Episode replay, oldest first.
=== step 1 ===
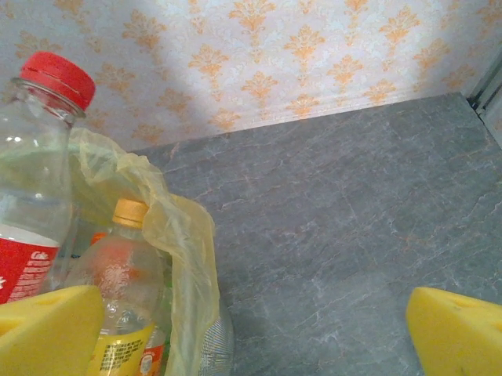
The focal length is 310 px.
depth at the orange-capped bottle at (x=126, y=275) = 20.3 centimetres.
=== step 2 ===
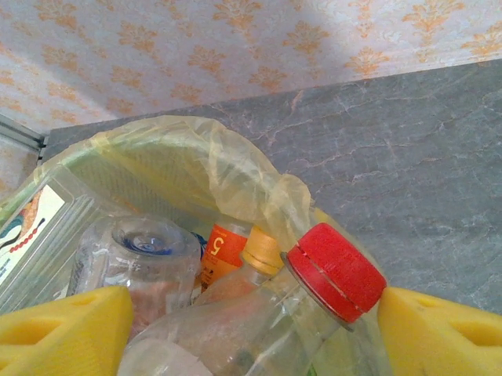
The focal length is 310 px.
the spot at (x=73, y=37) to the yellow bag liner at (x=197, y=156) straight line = 37.7 centimetres.
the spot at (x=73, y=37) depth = 41.2 centimetres.
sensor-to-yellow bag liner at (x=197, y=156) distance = 16.4 centimetres.
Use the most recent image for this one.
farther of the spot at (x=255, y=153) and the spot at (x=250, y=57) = The spot at (x=250, y=57).
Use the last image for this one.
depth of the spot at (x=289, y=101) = 48.2 centimetres.
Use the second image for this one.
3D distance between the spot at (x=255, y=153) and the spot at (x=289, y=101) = 36.7 centimetres.
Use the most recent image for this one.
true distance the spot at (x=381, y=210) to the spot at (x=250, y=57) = 27.0 centimetres.
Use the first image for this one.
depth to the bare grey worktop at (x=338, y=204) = 48.7 centimetres.
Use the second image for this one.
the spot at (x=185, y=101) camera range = 53.6 centimetres.
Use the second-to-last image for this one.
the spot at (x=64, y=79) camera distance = 14.6 centimetres.
